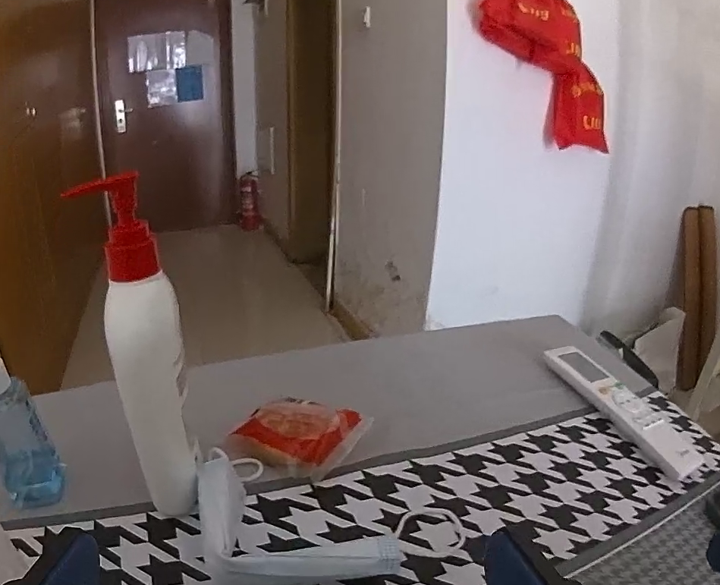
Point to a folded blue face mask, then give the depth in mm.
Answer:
(290, 567), 180 mm

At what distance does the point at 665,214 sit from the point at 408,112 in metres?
1.21

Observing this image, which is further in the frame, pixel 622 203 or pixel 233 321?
pixel 233 321

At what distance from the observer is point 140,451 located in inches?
8.75

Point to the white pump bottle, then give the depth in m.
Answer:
(146, 360), 0.207 m

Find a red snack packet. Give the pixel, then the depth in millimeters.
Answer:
(297, 433), 296 millimeters

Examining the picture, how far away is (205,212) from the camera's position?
140.77 inches

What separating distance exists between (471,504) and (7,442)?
0.30m

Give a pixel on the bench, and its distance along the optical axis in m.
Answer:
(440, 368), 0.424 m

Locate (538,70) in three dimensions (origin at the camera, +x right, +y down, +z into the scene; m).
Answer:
(0.550, -0.693, 1.237)

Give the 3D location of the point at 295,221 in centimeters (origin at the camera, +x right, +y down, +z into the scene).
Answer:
(-37.0, -42.4, 274.2)

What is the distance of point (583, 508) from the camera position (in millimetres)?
273

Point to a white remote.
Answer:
[624, 409]

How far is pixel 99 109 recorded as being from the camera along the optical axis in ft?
9.66

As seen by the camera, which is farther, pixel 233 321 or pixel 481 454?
pixel 233 321

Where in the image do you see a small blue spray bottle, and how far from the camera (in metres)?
(10, 428), 0.213 metres

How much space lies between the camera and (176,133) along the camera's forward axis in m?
3.26

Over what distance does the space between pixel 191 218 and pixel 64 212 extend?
1628 millimetres

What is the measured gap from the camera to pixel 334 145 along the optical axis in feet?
6.66

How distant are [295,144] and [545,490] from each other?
2.52 meters

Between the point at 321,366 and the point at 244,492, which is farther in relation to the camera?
the point at 321,366

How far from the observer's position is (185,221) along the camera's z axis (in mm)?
3532

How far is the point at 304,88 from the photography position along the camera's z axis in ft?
8.02
